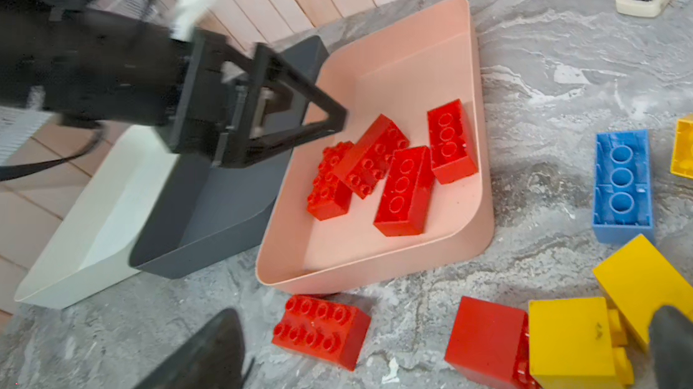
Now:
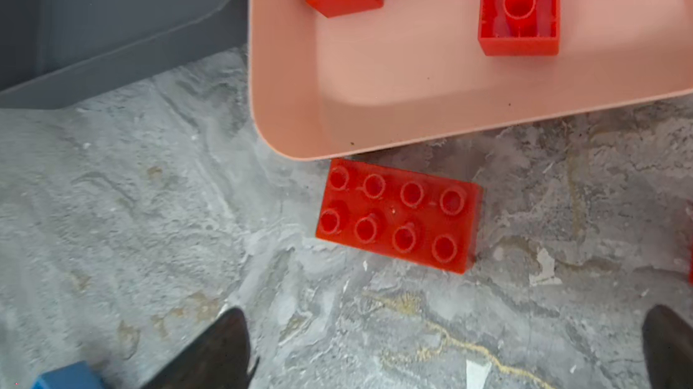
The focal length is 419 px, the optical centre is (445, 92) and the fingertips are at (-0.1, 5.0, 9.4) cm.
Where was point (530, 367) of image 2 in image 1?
out of view
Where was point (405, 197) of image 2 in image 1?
[317, 313]
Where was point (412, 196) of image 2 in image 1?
[321, 312]
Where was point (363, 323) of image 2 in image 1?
out of view
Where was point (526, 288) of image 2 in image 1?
[379, 385]
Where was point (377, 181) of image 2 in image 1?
[308, 304]
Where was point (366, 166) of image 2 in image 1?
[306, 297]
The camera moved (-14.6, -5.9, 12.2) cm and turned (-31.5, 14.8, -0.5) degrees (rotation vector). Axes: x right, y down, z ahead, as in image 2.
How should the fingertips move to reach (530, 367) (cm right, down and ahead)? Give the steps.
In image 1: out of view, so can't triangulate
Estimated depth ≈ 16.0 cm
Right of the camera ≈ 3.3 cm
Down from the camera ≈ 9.9 cm
From the fingertips = (right, down, depth) − fingertips = (3.3, 9.9, 16.0) − (-0.1, 5.0, 9.4) = (3.4, 4.9, 6.6) cm
Is that point where the fingertips would close? no
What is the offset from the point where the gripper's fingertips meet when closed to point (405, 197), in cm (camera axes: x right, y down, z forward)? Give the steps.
In image 1: (317, 313)
Lens distortion: small
Without the rotation = (317, 313) rotated by (31.5, -14.8, 0.5) degrees = (208, 72)
Shift in x = 208 − 405 = -197 px
Pixels from centre = 208 − 445 = -237 px
Depth = (focal length × move right − pixels from centre × move ahead) / shift = (419 × (-14.6) − (-237) × 12.2) / (-197) = (-6117.4 − (-2891.4)) / (-197) = -3226 / (-197) = 16.4 cm
Right of the camera ≈ -1.6 cm
Down from the camera ≈ 3.9 cm
From the fingertips = (right, down, depth) − fingertips = (-1.6, 3.9, 16.4) − (-0.1, 5.0, 9.4) = (-1.5, -1.1, 7.0) cm
Is that point where the fingertips would close? no
